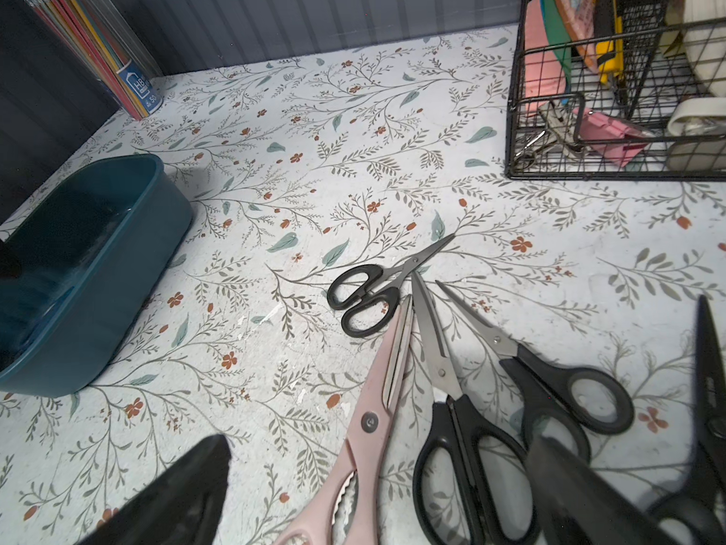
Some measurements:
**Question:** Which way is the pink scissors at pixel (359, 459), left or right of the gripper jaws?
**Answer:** left

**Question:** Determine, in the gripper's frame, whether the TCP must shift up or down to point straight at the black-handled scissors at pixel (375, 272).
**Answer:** down

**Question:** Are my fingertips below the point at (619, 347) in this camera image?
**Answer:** yes

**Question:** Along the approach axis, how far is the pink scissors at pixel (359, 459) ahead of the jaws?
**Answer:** 0.068 m

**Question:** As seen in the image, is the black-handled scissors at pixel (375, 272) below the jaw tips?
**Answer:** no

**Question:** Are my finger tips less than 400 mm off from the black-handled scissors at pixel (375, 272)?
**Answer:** yes

